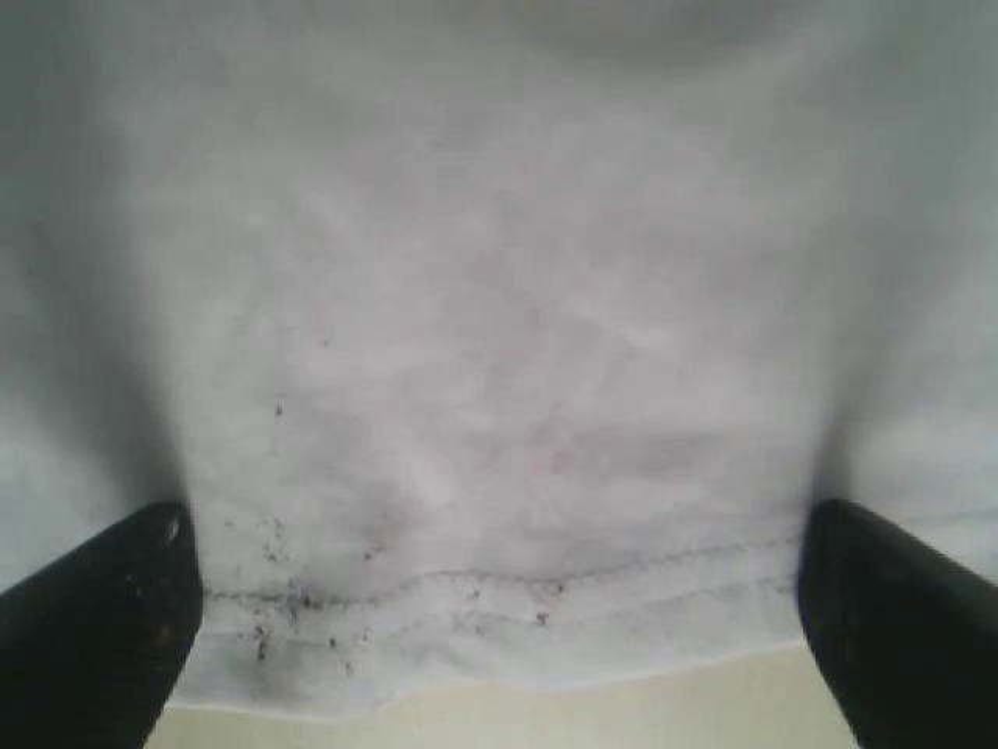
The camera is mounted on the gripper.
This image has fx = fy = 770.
Question: Q: fingertip offset to the hem at [499, 617] in gripper frame?
Answer: 1 millimeter left, 13 millimeters down, 2 millimeters forward

